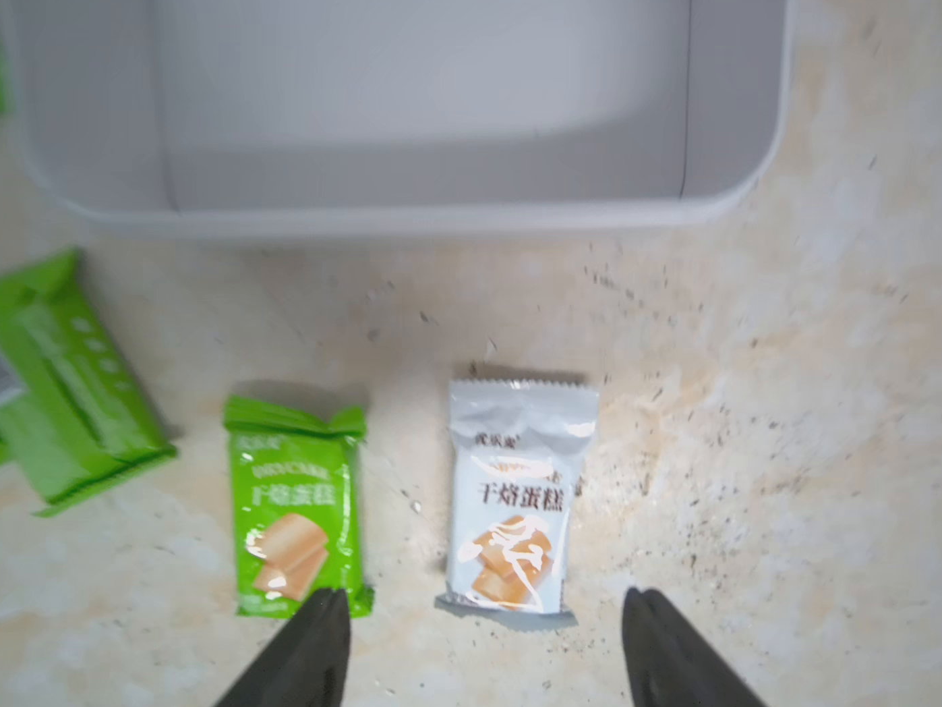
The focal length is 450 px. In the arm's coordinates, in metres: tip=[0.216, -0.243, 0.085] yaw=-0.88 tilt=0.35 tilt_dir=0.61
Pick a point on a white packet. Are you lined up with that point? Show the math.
White packet: pixel (520, 423)
Where the gripper would land: (460, 457)
Gap right in the picture ≈ 0.022 m
Gap up in the picture ≈ 0.012 m
Picture right, in the arm's axes = (cos(yaw), sin(yaw)) = (cos(-0.88), sin(-0.88)) = (0.637, -0.771)
Picture up, in the arm's axes = (-sin(yaw), cos(yaw)) = (0.771, 0.637)
Move = gap right * picture right + gap up * picture up = 0.022 * (0.637, -0.771) + 0.012 * (0.771, 0.637) = (0.023, -0.009) m
Target = tip + move = (0.216, -0.243) + (0.023, -0.009) = (0.239, -0.252) m
Length of the move = sqrt(0.023^2 + (-0.009)^2) = 0.025 m
Lined up (within 0.02 m)? 0.025 >= 0.02, so no
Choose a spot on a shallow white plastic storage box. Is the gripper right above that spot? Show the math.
Shallow white plastic storage box: pixel (291, 77)
Where the gripper would land: (460, 457)
Gap right in the picture ≈ -0.057 m
Gap up in the picture ≈ 0.125 m
Picture right, in the arm's axes = (cos(yaw), sin(yaw)) = (cos(-0.88), sin(-0.88)) = (0.637, -0.771)
Picture up, in the arm's axes = (-sin(yaw), cos(yaw)) = (0.771, 0.637)
Move = gap right * picture right + gap up * picture up = -0.057 * (0.637, -0.771) + 0.125 * (0.771, 0.637) = (0.060, 0.124) m
Target = tip + move = (0.216, -0.243) + (0.060, 0.124) = (0.276, -0.119) m
Length of the move = sqrt(0.060^2 + 0.124^2) = 0.138 m
Lined up (within 0.02 m)? 0.138 >= 0.02, so no
